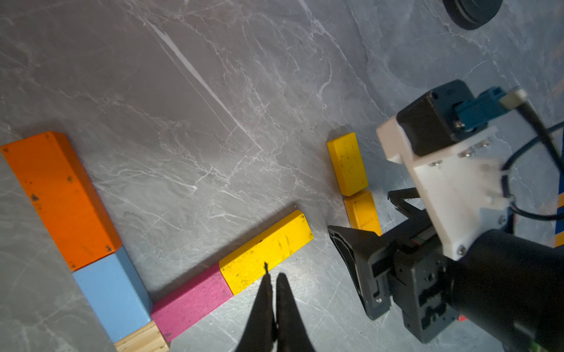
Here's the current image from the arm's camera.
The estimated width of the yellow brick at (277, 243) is 1.3 in.
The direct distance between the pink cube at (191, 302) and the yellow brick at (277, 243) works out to 3.4 in.
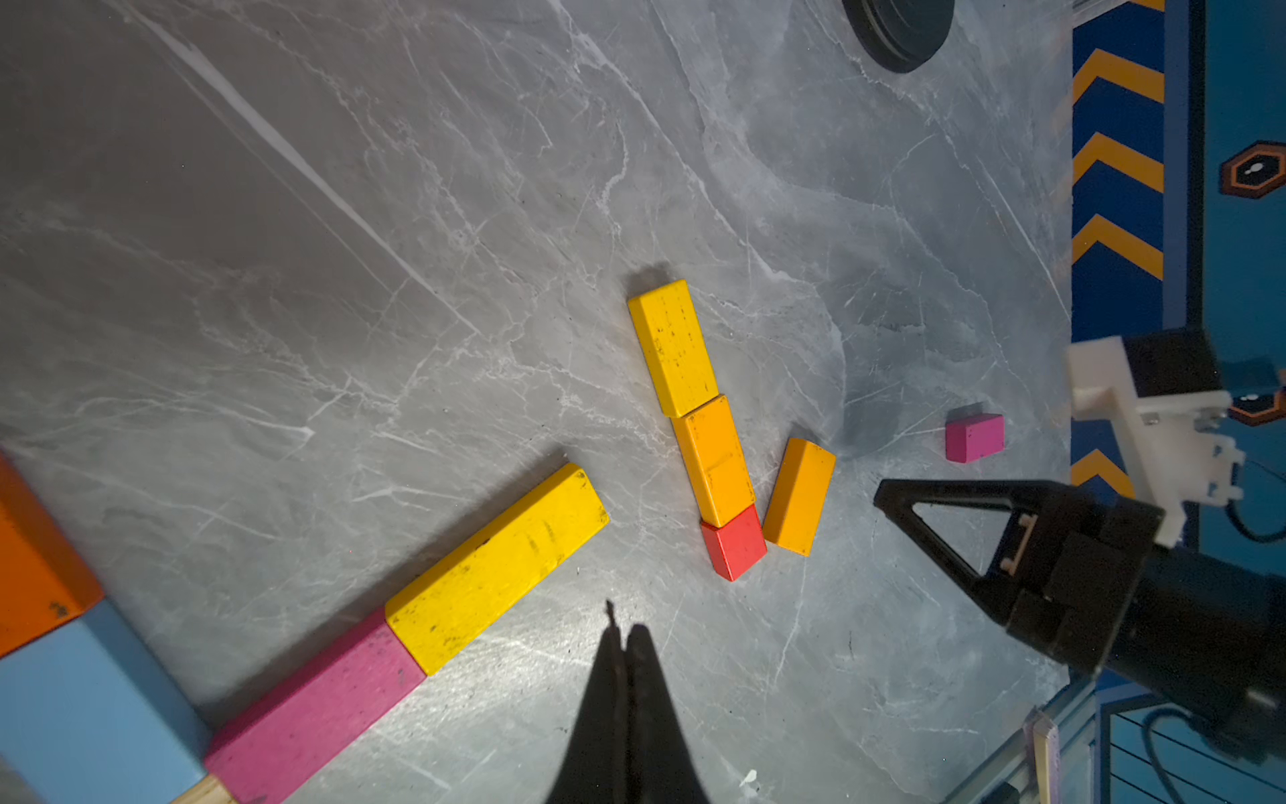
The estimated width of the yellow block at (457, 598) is 1.2 in.
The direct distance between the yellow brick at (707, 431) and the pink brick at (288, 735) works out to 7.8 in.
